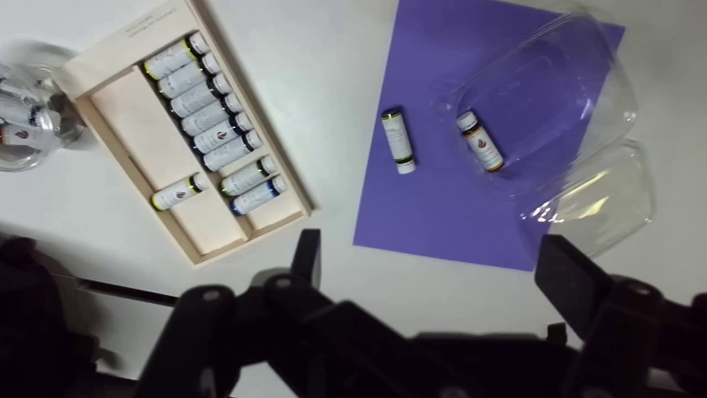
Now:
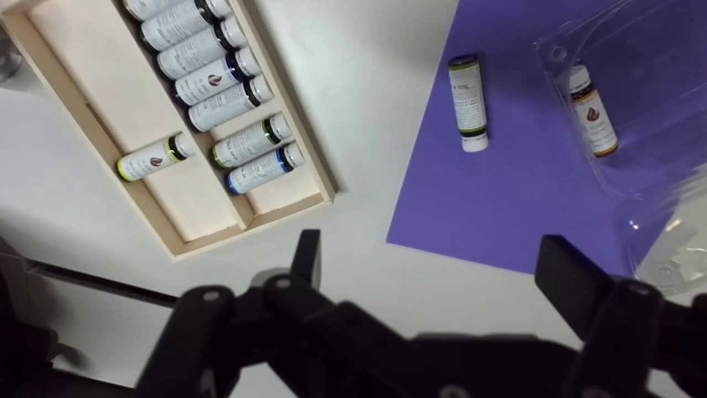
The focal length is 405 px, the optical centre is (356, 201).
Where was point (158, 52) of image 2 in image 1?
[182, 118]
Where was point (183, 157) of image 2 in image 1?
[200, 190]
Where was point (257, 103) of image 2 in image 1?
[252, 149]
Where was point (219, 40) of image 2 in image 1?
[223, 108]
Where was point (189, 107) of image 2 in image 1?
[203, 154]
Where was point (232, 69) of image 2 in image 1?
[233, 127]
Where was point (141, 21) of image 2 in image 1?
[170, 99]
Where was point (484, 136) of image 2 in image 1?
[411, 162]
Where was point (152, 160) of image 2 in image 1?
[178, 194]
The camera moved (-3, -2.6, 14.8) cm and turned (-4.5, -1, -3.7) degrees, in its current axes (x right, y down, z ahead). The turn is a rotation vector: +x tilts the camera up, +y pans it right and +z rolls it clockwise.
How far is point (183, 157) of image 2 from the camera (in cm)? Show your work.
Same point in image 1: (200, 190)
Lens distortion: small
Without the rotation = (200, 190) rotated by (4.5, 1, 3.7) degrees = (209, 148)
Parallax in x = 209 - 183 = 26 px
Pixels from centre = 209 - 356 = -147 px
Depth = (focal length * move right - pixels from centre * move ahead) / parallax = (405 * (-3) - (-147) * 14.8) / 26 = (-1215 - (-2175.6)) / 26 = 960.6 / 26 = 36.9 cm
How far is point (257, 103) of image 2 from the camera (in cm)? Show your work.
Same point in image 1: (252, 149)
Lens distortion: small
Without the rotation = (252, 149) rotated by (4.5, 1, 3.7) degrees = (263, 110)
Parallax in y = 110 - 103 = 7 px, too small to triangulate
Estimated depth ≈ 34.5 cm
